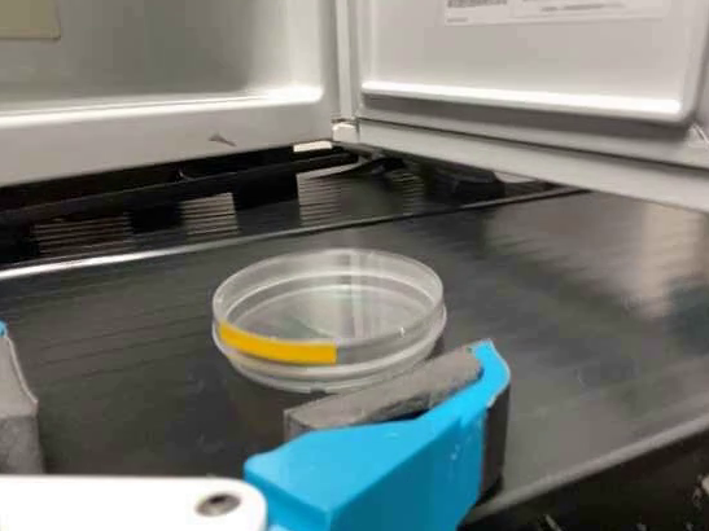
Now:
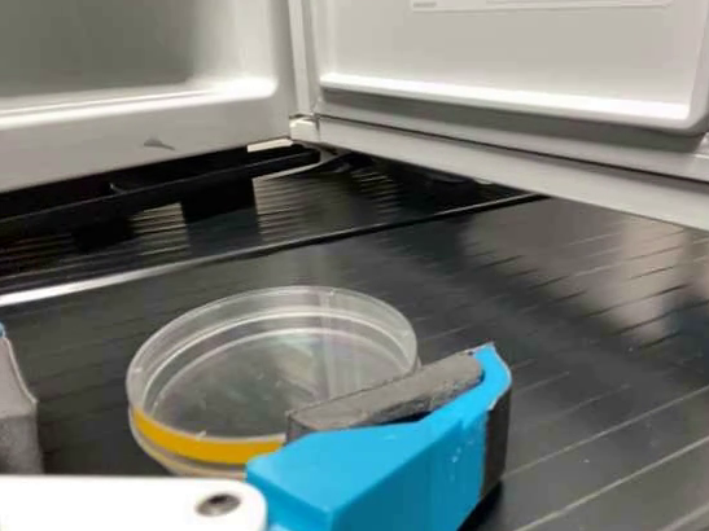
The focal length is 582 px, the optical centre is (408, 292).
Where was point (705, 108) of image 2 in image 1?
[693, 102]
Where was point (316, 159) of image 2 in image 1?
[355, 160]
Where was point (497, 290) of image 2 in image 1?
[510, 266]
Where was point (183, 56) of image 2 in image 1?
[240, 66]
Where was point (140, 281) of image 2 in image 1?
[198, 252]
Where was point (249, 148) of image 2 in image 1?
[295, 148]
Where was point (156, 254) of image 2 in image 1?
[209, 233]
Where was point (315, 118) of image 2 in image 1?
[356, 122]
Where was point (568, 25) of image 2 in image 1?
[577, 33]
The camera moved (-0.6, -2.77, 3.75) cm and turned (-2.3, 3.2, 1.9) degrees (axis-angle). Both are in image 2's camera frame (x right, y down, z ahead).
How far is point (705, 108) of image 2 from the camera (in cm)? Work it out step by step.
Match in image 1: (693, 102)
Lens distortion: small
With the camera's turn undone = (693, 102) rotated by (2.3, -3.2, -1.9) degrees = (651, 72)
Disparity in x = 651 - 705 = -54 px
Pixels from centre = 651 - 408 = 243 px
Depth = (focal length × move right - pixels from centre × move ahead) / disparity = (582 × (-0.6) - 243 × 3.75) / (-54) = (-349.2 - 911.25) / (-54) = -1260.45 / (-54) = 23.3 cm
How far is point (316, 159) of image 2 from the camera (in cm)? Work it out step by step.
Match in image 1: (355, 160)
Lens distortion: small
With the camera's turn undone = (355, 160) rotated by (2.3, -3.2, -1.9) degrees = (316, 137)
Disparity in y = 137 - 159 = -22 px
Pixels from centre = 137 - 292 = -155 px
Depth = (focal length × move down - pixels from centre × move ahead) / disparity = (582 × (-2.77) - (-155) × 3.75) / (-22) = (-1612.14 - (-581.25)) / (-22) = -1030.89 / (-22) = 46.9 cm
